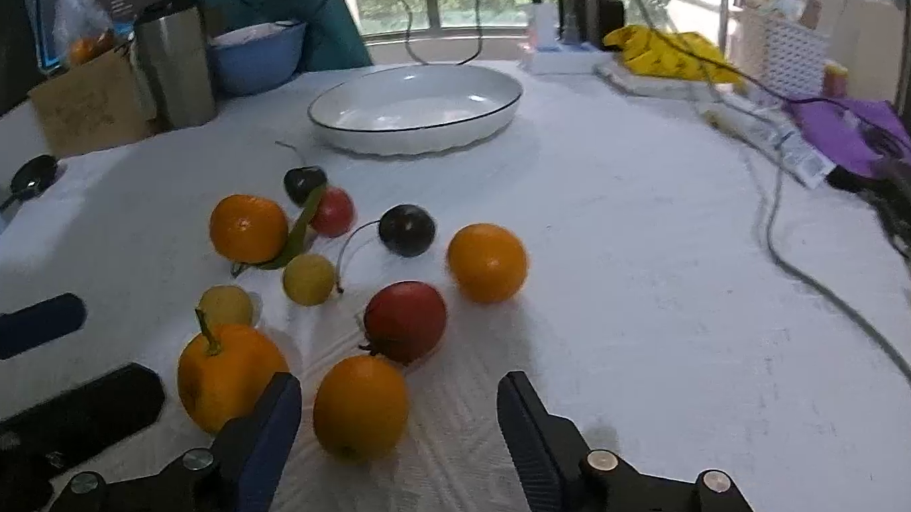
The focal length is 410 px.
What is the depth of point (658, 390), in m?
0.13
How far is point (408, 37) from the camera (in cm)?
178.6
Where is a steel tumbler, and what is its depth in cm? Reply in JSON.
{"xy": [176, 66], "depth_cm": 37.7}
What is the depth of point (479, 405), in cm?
14.1
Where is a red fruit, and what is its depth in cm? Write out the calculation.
Pixel: (406, 321)
Edges: (369, 302), (441, 338)
Apparent span = sqrt((441 - 369)**2 + (338 - 302)**2) = 80 px
Physical span ~ 3.0 cm
Depth = focal length * physical span / apparent span = 410 * 3.0 / 80 = 15.4 cm
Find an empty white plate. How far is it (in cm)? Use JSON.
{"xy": [417, 100], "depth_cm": 36.9}
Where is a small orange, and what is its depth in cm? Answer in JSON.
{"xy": [360, 408], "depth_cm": 11.9}
